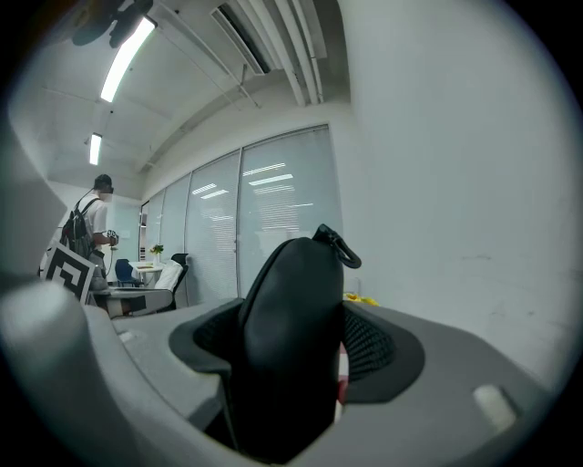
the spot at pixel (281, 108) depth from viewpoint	4.5 feet
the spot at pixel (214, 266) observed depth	5.0 feet
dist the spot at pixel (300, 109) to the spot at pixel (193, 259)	7.8 feet
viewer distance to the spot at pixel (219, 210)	5.1 feet
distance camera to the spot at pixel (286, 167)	4.3 feet
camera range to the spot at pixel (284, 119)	4.4 feet
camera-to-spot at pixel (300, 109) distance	4.2 feet
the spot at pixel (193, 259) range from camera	5.4 feet
